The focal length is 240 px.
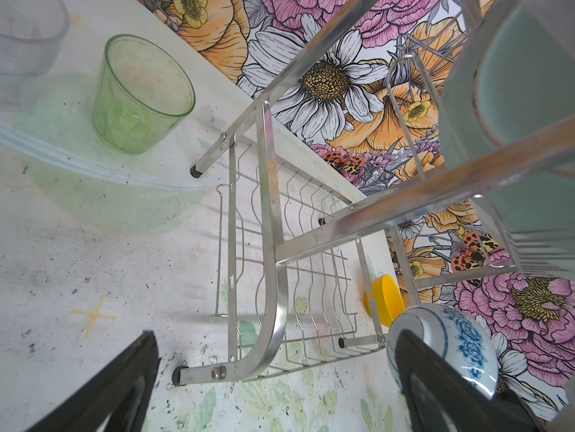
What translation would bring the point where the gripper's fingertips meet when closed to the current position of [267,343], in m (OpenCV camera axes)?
(-0.009, 0.031, 0.067)

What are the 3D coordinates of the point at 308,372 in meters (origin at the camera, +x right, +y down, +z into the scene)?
(0.031, 0.219, 0.373)

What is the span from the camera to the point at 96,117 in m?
0.238

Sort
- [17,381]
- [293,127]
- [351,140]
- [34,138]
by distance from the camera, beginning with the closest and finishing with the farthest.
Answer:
1. [17,381]
2. [34,138]
3. [293,127]
4. [351,140]

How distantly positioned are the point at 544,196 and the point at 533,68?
0.238 ft

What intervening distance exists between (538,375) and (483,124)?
0.753m

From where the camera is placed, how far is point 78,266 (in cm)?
20.7

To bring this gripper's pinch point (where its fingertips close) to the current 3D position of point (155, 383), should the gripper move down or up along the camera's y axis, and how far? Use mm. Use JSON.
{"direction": "down", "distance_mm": 96}

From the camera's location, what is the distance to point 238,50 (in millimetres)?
465

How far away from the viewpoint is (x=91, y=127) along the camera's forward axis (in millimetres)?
252

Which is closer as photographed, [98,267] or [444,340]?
[98,267]

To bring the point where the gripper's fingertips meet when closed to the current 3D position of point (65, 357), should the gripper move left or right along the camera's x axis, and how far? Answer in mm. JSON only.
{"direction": "left", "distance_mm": 166}

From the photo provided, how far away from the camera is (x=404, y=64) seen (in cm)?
51.0

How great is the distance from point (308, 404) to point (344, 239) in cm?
31.4

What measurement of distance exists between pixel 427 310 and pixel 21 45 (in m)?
0.423

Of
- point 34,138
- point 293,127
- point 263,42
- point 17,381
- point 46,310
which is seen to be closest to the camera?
point 17,381

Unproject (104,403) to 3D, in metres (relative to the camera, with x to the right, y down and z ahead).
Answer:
(-0.050, 0.048, 0.067)

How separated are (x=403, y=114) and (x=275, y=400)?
24.87 inches

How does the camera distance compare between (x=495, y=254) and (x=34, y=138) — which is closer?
(x=34, y=138)

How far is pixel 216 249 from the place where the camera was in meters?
0.322

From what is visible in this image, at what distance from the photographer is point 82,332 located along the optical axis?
0.641 ft

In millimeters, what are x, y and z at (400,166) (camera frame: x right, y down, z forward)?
(361, -150, 791)

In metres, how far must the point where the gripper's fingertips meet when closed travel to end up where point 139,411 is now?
0.050

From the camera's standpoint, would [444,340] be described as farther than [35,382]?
Yes

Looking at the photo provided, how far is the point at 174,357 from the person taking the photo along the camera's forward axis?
0.241 meters

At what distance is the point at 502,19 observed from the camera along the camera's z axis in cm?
16.0

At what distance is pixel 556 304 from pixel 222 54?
934 mm
